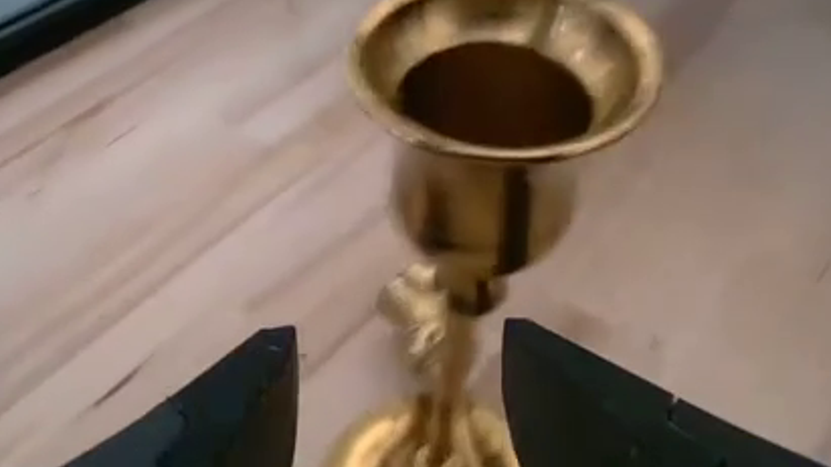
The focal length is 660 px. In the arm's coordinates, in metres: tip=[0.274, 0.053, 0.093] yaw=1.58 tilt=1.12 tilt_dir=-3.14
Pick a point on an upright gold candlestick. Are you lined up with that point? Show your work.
Upright gold candlestick: pixel (496, 91)
Where the gripper would land, going straight down: (405, 353)
Error right in the image ≈ 0.008 m
Error up in the image ≈ 0.006 m
Image right, in the arm's axes = (cos(yaw), sin(yaw)) = (cos(1.58), sin(1.58)) = (-0.009, 1.000)
Image up, in the arm's axes = (-sin(yaw), cos(yaw)) = (-1.000, -0.009)
Move = error right × image right + error up × image up = 0.008 × (-0.009, 1.000) + 0.006 × (-1.000, -0.009) = (-0.006, 0.008) m
Goal = tip + move = (0.274, 0.053) + (-0.006, 0.008) = (0.268, 0.061) m
Distance to move = √((-0.006)² + 0.008²) = 0.010 m
Lined up (within 0.02 m)? 0.010 < 0.02, so yes
